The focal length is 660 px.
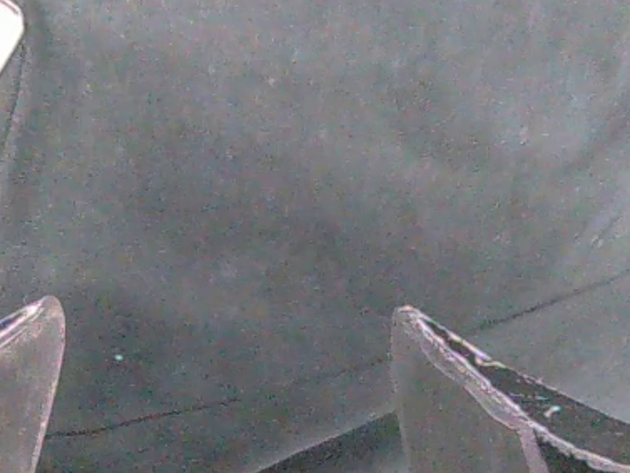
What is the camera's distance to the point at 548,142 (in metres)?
0.211

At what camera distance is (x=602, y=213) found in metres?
0.224

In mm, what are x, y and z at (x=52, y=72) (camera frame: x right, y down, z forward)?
(-68, -43, 164)

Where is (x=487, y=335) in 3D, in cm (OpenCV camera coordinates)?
(5.7, 3.3, 22.5)

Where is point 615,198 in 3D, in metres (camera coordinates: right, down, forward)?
(0.098, -0.013, 0.224)

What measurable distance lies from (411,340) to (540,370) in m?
0.117

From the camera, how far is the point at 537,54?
20.3 cm

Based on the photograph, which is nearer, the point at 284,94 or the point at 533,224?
the point at 284,94

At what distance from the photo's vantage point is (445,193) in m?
0.207

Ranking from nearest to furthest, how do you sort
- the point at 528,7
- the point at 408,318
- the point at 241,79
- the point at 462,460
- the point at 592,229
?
the point at 462,460 < the point at 408,318 < the point at 241,79 < the point at 528,7 < the point at 592,229

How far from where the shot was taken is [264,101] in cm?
18.2

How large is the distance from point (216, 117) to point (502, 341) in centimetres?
12.3

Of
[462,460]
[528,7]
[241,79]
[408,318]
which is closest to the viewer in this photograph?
[462,460]

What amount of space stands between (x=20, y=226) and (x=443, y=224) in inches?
4.96

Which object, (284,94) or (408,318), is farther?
(284,94)

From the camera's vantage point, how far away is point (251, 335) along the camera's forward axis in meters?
0.201

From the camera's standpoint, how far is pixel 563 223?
221mm

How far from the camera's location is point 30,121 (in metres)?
0.165

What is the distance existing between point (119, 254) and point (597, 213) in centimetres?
15.4

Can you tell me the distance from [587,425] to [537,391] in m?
0.013

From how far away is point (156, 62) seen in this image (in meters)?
0.170

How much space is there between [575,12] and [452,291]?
3.64 inches

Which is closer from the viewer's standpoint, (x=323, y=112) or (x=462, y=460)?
(x=462, y=460)
